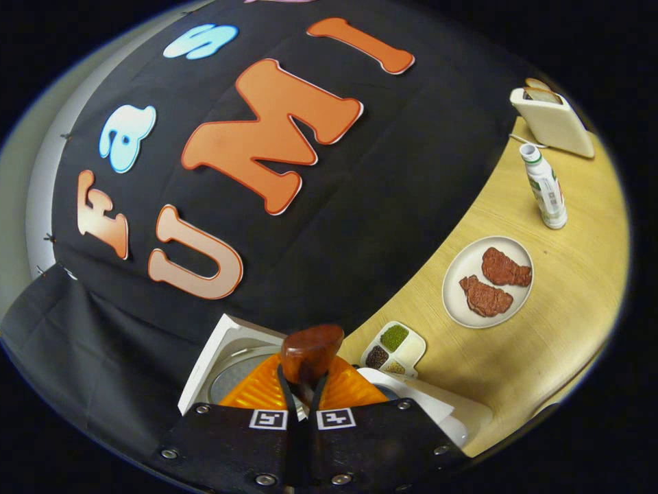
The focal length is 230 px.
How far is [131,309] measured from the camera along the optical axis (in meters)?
0.603

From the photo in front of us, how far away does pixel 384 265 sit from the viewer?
1.952ft

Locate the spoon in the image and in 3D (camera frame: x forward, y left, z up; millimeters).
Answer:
(310,351), at (90, 7, -54)

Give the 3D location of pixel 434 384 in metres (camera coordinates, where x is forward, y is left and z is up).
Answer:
(0.313, -0.222, -0.299)

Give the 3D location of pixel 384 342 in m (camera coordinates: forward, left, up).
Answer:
(0.493, -0.146, -0.269)

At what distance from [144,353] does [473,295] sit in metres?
1.072

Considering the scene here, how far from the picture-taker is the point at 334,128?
1.352ft

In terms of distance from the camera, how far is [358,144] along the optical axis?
0.438 metres

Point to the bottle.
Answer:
(545, 186)

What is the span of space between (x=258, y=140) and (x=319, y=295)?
1.627ft

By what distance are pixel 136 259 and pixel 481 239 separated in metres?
0.986

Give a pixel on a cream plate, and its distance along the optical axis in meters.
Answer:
(454,306), 0.387 meters

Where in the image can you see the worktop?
(544, 343)

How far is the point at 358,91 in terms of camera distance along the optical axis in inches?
14.82

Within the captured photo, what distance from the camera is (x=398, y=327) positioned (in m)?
0.487

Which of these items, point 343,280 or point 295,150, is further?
point 343,280

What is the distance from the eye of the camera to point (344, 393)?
85mm

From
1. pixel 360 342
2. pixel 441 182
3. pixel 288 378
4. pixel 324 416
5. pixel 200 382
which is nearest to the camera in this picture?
pixel 324 416

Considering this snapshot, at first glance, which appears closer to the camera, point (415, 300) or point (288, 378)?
point (288, 378)

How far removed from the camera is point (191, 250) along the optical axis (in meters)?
0.539

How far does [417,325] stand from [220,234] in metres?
0.553
